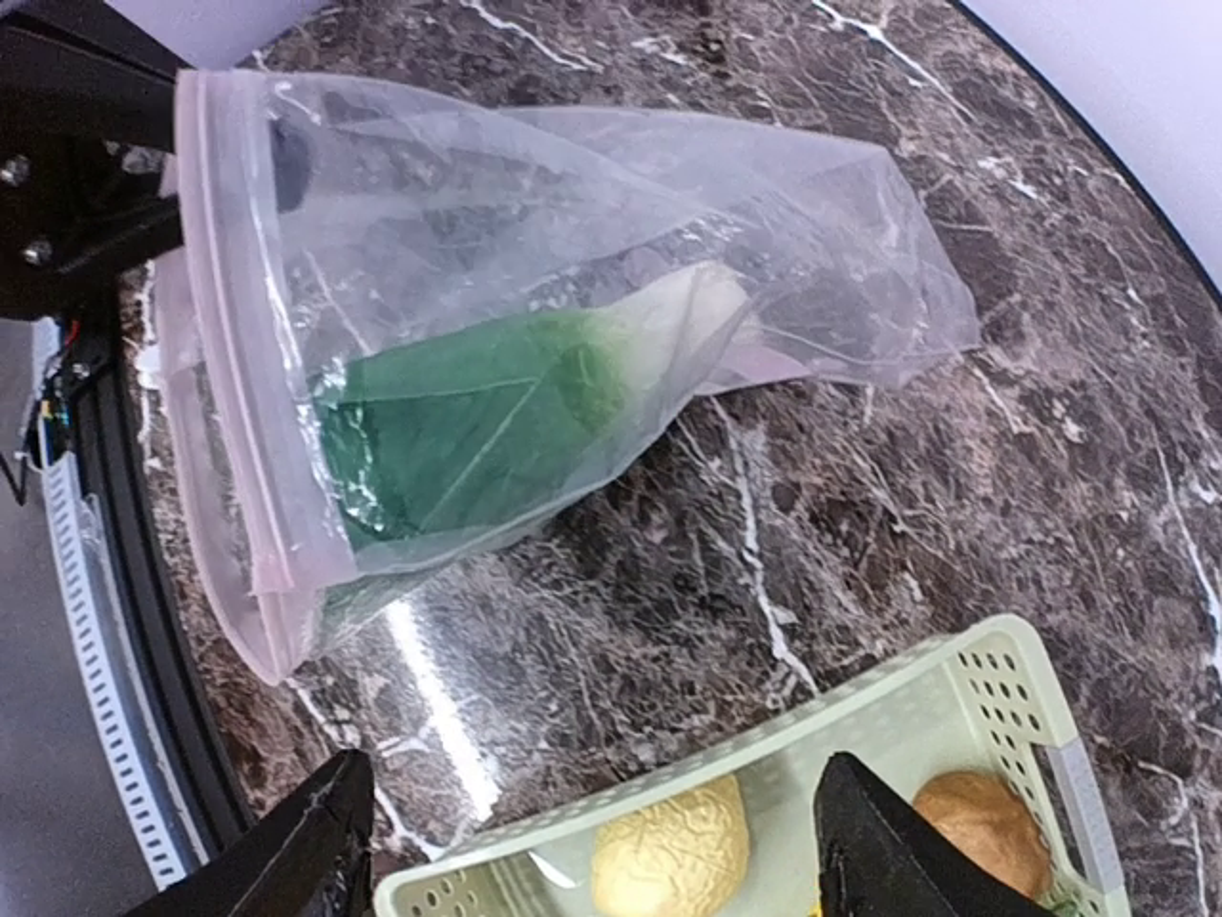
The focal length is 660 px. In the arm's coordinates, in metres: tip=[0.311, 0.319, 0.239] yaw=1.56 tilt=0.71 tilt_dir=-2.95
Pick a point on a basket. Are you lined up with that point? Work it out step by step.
Basket: pixel (974, 698)
Spot straight below the gripper: (678, 676)
Gap right in the picture ≈ 0.146 m
Gap up in the picture ≈ -0.019 m
Picture right, in the arm's axes = (cos(yaw), sin(yaw)) = (cos(1.56), sin(1.56)) = (0.011, 1.000)
Picture up, in the arm's axes = (-sin(yaw), cos(yaw)) = (-1.000, 0.011)
Move = gap right * picture right + gap up * picture up = 0.146 * (0.011, 1.000) + (-0.019) * (-1.000, 0.011) = (0.021, 0.146) m
Target = tip + move = (0.311, 0.319) + (0.021, 0.146) = (0.332, 0.465) m
Distance to move = sqrt(0.021^2 + 0.146^2) = 0.148 m
Lined up (within 0.02 m)? 0.148 >= 0.02, so no
